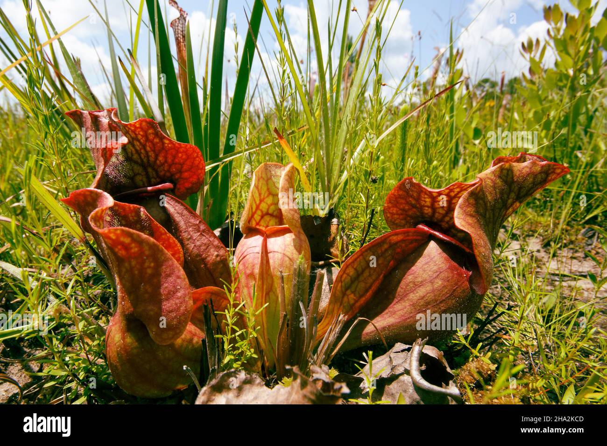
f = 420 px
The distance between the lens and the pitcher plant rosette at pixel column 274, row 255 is 21.2 cm.
